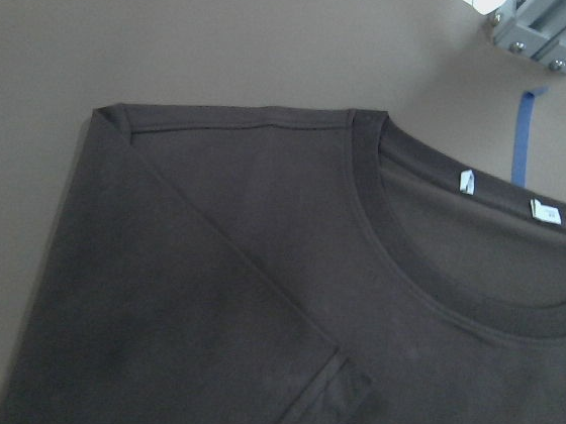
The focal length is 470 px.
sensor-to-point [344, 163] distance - 27.8 cm
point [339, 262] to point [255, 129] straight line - 9.0 cm
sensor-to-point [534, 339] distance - 26.8 cm
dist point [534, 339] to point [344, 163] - 14.5 cm
